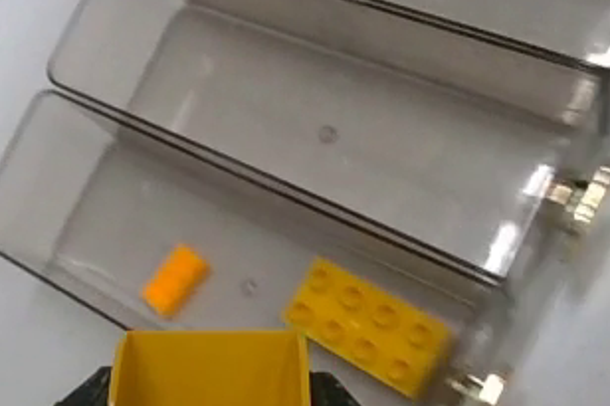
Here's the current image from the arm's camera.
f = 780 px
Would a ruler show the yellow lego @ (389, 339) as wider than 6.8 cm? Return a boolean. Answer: false
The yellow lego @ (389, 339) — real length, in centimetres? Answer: Somewhere around 6.4 cm.
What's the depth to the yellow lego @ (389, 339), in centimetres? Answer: The depth is 31.1 cm.
